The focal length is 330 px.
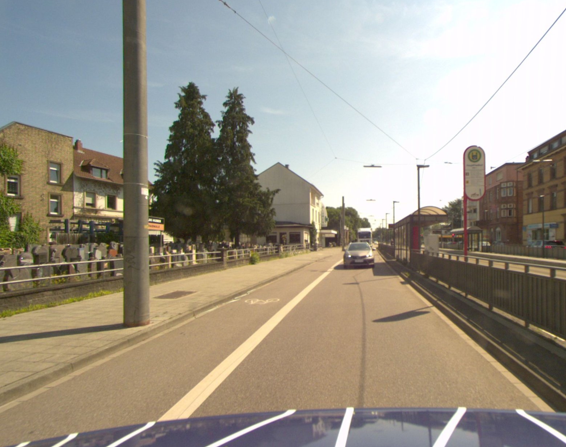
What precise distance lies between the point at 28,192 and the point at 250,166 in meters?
20.4

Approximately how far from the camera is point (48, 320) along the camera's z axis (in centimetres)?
750

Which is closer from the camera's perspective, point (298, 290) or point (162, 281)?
point (298, 290)

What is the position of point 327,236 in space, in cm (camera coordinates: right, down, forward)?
(1134, 320, 7781)

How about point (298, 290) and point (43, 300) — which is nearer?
point (43, 300)

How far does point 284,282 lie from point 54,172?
107 feet

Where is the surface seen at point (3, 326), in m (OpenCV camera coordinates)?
(-4.91, 1.90, 7.12)

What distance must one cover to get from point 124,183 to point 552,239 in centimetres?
5188

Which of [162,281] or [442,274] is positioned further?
[162,281]

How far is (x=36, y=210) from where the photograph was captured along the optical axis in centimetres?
3614

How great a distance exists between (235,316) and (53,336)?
3095 mm

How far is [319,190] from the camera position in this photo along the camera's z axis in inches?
2225

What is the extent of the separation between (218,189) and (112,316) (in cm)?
2715

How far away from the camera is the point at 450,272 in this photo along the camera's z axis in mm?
8154

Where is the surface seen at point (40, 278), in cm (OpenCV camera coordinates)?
(-591, 143, 980)

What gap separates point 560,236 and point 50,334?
45.8 meters

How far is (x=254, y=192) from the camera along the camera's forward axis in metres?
31.4

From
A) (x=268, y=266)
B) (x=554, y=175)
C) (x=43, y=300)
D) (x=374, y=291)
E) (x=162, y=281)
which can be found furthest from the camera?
(x=554, y=175)

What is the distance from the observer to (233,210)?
1172 inches

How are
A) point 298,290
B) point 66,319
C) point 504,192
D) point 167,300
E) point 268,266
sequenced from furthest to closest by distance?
1. point 504,192
2. point 268,266
3. point 298,290
4. point 167,300
5. point 66,319

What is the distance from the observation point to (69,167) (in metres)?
39.2

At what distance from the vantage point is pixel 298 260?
991 inches

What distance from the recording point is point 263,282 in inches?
516
